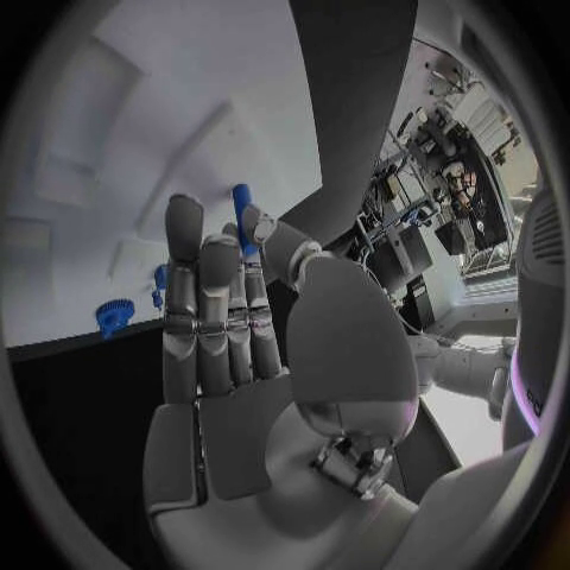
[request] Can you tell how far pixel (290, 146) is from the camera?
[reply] The camera sees pixel (290, 146) at a depth of 12.1 cm.
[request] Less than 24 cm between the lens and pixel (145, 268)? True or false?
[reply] true
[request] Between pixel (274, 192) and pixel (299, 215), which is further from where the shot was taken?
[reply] Of pixel (299, 215) and pixel (274, 192), the one with the larger depth is pixel (299, 215).
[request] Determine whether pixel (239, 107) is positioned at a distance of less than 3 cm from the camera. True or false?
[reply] false
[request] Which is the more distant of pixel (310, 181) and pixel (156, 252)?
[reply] Between pixel (156, 252) and pixel (310, 181), the one that lies farther from the camera is pixel (310, 181).
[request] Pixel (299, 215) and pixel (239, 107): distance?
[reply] The Euclidean distance from pixel (299, 215) to pixel (239, 107) measures 19.9 cm.
